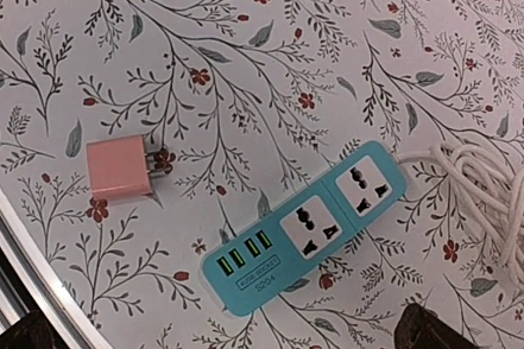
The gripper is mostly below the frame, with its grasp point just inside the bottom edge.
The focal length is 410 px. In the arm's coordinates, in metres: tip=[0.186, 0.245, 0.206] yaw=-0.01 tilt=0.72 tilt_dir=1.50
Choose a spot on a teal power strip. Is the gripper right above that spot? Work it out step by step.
Teal power strip: pixel (308, 228)
Spot straight below the gripper: (210, 281)
Offset right in the image ≈ 0.067 m
Offset up in the image ≈ 0.034 m
Image right, in the arm's axes = (cos(yaw), sin(yaw)) = (cos(-0.01), sin(-0.01)) = (1.000, -0.010)
Image up, in the arm's axes = (-sin(yaw), cos(yaw)) = (0.010, 1.000)
Move = offset right * image right + offset up * image up = 0.067 * (1.000, -0.010) + 0.034 * (0.010, 1.000) = (0.067, 0.033) m
New position = tip + move = (0.186, 0.245) + (0.067, 0.033) = (0.253, 0.278) m
Distance to move = sqrt(0.067^2 + 0.033^2) = 0.075 m
Lined up (within 0.02 m)? 0.075 >= 0.02, so no
